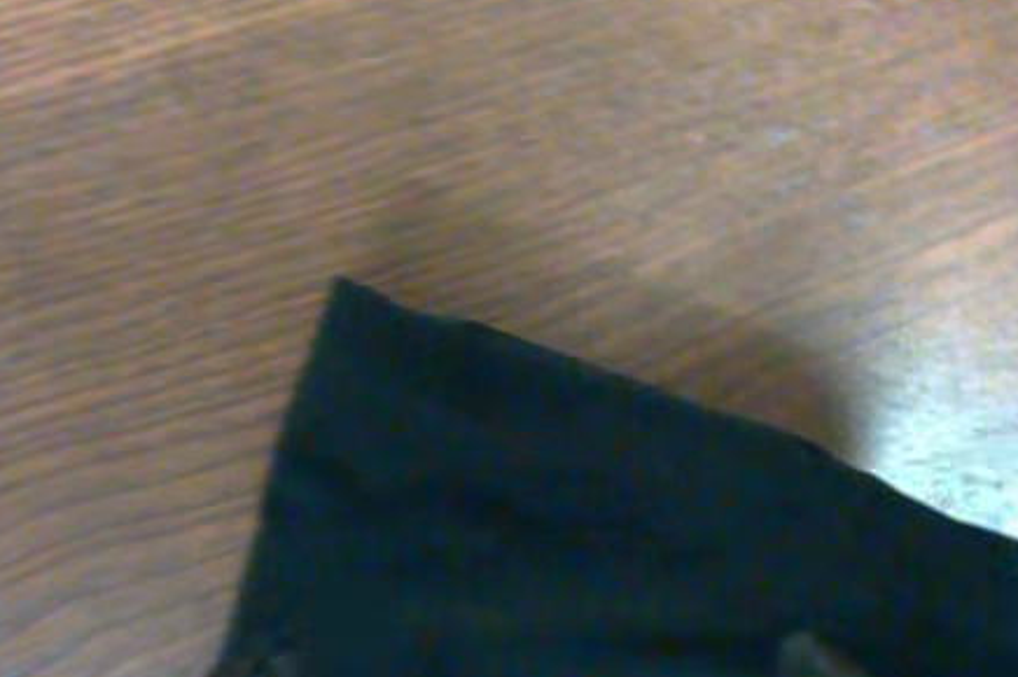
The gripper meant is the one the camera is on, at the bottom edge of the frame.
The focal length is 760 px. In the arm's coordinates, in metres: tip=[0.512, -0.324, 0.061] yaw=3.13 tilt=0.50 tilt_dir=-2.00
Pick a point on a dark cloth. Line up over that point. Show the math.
Dark cloth: at (563, 521)
Where the gripper would land: (468, 565)
Offset right in the picture: about 0.021 m
Offset up in the picture: about 0.008 m
Picture right, in the arm's axes = (cos(yaw), sin(yaw)) = (cos(3.13), sin(3.13)) = (-1.000, 0.012)
Picture up, in the arm's axes = (-sin(yaw), cos(yaw)) = (-0.012, -1.000)
Move = offset right * picture right + offset up * picture up = 0.021 * (-1.000, 0.012) + 0.008 * (-0.012, -1.000) = (-0.021, -0.008) m
New position = tip + move = (0.512, -0.324) + (-0.021, -0.008) = (0.491, -0.332) m
Distance to move = sqrt((-0.021)^2 + (-0.008)^2) = 0.022 m
Lined up before the move (within 0.02 m)? 0.022 >= 0.02, so no
